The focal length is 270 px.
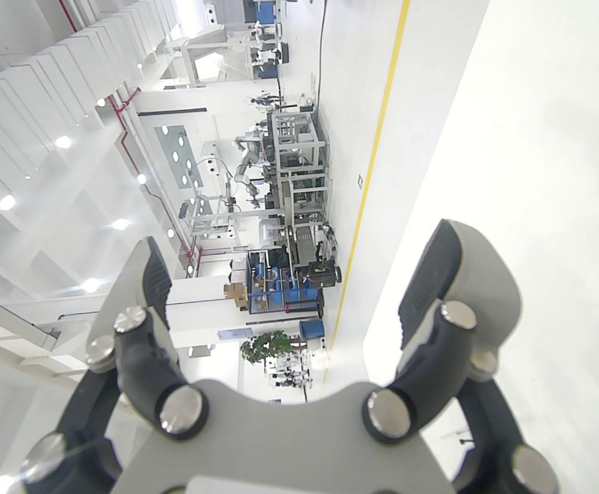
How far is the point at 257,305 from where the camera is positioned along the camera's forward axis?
6.268 meters

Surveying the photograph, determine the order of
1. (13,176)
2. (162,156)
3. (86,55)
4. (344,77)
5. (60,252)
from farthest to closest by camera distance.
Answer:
(162,156)
(60,252)
(86,55)
(13,176)
(344,77)

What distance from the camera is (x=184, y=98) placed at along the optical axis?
21.817ft

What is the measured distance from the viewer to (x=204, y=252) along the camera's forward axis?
816.8 centimetres

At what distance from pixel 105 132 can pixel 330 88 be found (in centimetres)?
483.6

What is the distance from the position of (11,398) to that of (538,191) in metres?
6.392

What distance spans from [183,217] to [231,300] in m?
2.796

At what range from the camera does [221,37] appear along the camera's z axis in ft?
20.315

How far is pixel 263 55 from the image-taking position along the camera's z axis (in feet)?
22.634

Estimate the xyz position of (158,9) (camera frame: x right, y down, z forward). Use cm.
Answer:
(-332.6, -559.7, 566.1)

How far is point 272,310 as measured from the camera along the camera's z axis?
636.9 cm

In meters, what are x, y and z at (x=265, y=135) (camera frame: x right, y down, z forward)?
(-0.570, -1.863, 4.290)

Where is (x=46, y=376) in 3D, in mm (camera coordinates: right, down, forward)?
(-4335, 2187, 4700)

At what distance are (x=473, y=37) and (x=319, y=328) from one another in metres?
6.097

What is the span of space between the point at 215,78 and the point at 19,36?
12.655 ft

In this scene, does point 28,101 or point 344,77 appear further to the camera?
point 28,101

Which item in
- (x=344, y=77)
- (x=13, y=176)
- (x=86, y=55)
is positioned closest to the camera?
(x=344, y=77)

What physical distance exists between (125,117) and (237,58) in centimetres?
321.5

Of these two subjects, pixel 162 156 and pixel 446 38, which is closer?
pixel 446 38

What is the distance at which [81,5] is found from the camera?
179.67 inches

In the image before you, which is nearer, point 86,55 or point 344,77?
point 344,77

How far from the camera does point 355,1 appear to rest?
228.3cm

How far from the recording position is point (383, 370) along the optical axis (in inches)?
27.31
